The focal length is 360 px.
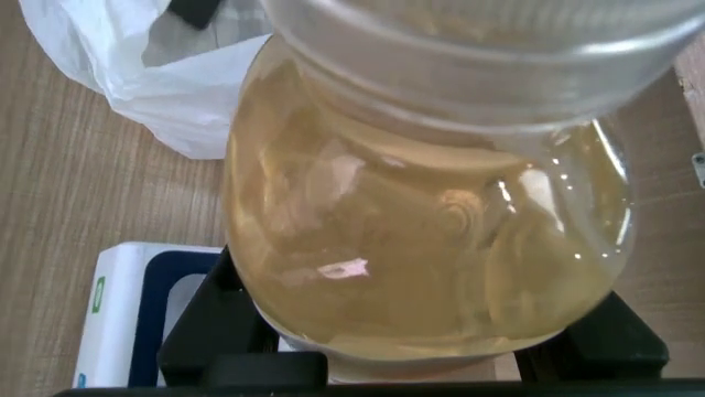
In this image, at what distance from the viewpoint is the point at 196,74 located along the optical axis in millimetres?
179

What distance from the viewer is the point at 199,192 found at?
249mm

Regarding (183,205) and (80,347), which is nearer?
(80,347)

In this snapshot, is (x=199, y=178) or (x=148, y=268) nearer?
(x=148, y=268)

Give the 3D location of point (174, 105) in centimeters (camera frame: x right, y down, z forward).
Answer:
(-9.4, -4.8, 19.0)

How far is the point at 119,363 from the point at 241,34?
0.18m

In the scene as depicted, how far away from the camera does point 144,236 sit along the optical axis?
22.1 centimetres

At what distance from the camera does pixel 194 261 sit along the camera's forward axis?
18.2 centimetres

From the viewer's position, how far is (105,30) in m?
0.17

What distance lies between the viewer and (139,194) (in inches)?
8.87

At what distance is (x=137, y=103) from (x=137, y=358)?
0.12 metres

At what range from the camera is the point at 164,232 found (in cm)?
22.9

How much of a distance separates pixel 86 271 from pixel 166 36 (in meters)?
0.14

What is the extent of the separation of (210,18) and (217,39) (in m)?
0.01

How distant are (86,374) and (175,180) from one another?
12.1 cm

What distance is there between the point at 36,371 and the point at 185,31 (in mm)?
187

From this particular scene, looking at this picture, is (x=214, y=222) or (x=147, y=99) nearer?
(x=147, y=99)

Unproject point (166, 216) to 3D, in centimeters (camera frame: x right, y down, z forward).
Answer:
(-12.0, 1.3, 23.2)

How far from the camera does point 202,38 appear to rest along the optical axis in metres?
0.19

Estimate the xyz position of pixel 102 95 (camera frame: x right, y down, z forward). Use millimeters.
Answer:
(-158, -64, 226)

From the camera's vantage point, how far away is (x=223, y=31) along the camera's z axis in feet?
0.66
